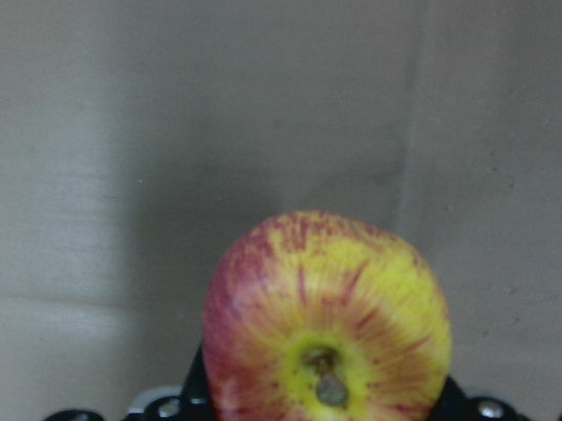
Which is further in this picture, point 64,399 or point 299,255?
point 64,399

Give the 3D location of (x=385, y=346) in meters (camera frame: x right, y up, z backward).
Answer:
(0.024, -0.032, -0.114)

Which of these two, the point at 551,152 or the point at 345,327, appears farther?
the point at 551,152

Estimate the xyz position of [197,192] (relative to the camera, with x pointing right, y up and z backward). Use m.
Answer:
(-0.033, 0.007, -0.190)

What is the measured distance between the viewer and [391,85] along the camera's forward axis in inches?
7.15

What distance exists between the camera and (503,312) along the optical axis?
7.77 inches

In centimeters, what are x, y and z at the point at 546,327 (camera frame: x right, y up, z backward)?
(10.7, -4.7, -19.8)

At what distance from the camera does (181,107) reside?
7.27 inches

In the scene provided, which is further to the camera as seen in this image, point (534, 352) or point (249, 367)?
point (534, 352)

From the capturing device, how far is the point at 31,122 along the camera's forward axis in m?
0.187

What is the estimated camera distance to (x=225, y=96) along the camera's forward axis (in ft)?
0.602

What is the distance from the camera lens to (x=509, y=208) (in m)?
0.189

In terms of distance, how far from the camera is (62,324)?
20.3cm

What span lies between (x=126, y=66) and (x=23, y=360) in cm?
13.4

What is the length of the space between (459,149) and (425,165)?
0.014m

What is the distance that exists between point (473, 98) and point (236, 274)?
0.119 meters

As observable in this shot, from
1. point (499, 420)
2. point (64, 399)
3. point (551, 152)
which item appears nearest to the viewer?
point (499, 420)

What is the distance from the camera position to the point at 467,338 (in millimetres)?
200

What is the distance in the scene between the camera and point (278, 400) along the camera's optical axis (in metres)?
0.115

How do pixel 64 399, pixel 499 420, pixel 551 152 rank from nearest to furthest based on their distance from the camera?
pixel 499 420 → pixel 551 152 → pixel 64 399

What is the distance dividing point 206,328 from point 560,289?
14.9cm

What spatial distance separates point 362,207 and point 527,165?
6.4cm

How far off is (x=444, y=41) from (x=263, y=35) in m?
0.067
